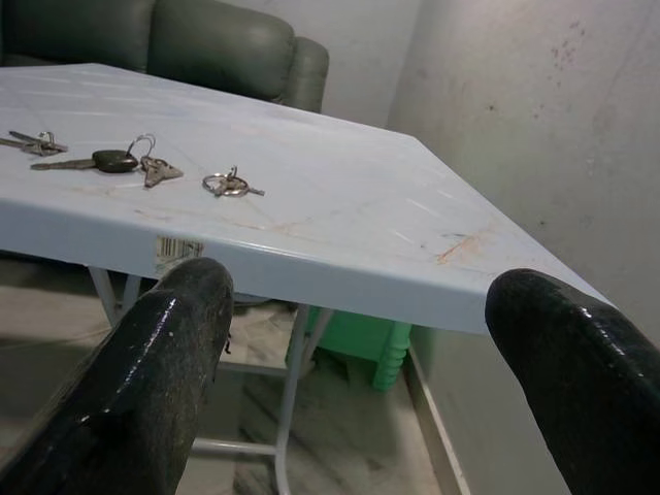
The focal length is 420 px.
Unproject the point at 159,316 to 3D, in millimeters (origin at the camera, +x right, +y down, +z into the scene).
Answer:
(-30, 12, 70)

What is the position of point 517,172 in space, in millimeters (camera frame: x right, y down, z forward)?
(417, -167, 957)

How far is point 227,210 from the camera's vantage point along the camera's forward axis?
1.139 ft

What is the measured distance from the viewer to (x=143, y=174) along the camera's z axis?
1.212ft

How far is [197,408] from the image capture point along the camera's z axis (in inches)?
3.18

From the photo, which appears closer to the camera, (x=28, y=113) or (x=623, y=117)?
(x=28, y=113)

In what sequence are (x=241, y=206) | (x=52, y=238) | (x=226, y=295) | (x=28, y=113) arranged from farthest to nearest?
1. (x=28, y=113)
2. (x=241, y=206)
3. (x=52, y=238)
4. (x=226, y=295)

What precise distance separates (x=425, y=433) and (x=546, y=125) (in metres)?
0.810

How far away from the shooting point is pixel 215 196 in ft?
1.208

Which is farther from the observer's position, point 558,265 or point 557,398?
point 558,265

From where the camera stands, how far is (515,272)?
0.098 m

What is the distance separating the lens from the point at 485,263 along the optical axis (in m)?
0.383

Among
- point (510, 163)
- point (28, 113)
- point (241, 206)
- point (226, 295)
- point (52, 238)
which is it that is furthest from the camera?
point (510, 163)

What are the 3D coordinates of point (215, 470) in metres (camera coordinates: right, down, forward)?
(-0.258, 0.484, 0.892)

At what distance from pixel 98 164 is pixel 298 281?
202 millimetres

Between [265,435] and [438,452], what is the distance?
1.386 feet

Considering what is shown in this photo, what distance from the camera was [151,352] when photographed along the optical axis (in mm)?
63

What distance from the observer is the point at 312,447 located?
996 mm

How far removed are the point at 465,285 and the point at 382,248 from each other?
0.246 feet

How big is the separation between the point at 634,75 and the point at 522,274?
0.812 meters

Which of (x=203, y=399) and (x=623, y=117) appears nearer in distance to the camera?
(x=203, y=399)

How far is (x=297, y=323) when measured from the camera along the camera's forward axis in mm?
816
